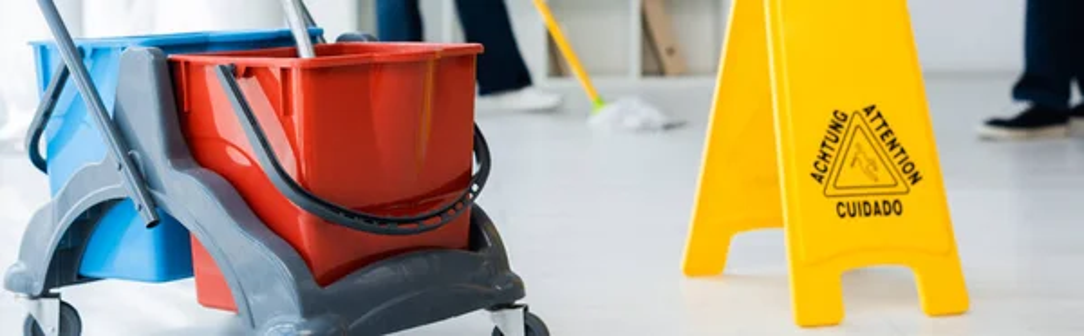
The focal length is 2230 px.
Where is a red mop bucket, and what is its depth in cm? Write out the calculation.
Position in the image: (336, 145)
Endpoints: (192, 149), (474, 138)
Apparent span = √((474 − 192)² + (149 − 138)²) = 282 px
True span ≈ 35.3 cm
Depth = focal length × true span ÷ apparent span = 2230 × 35.3 ÷ 282 = 279.1 cm
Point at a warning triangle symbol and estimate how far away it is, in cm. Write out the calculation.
Position in the image: (864, 165)
Endpoints: (851, 116), (875, 194)
Apparent span = √((875 − 851)² + (194 − 116)²) = 82 px
True span ≈ 12.0 cm
Depth = focal length × true span ÷ apparent span = 2230 × 12.0 ÷ 82 = 326.3 cm
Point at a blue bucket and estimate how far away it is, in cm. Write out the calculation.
Position in the image: (89, 149)
Endpoints: (111, 275), (140, 37)
Apparent span = √((140 − 111)² + (275 − 37)²) = 240 px
True span ≈ 32.5 cm
Depth = focal length × true span ÷ apparent span = 2230 × 32.5 ÷ 240 = 302.0 cm
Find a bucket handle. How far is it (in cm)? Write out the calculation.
Position in the image: (338, 210)
Endpoints: (219, 80), (457, 217)
Apparent span = √((457 − 219)² + (217 − 80)²) = 275 px
True span ≈ 33.8 cm
Depth = focal length × true span ÷ apparent span = 2230 × 33.8 ÷ 275 = 274.1 cm
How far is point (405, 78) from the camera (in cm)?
279.4
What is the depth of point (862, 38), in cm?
330.2
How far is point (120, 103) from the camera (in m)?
2.878
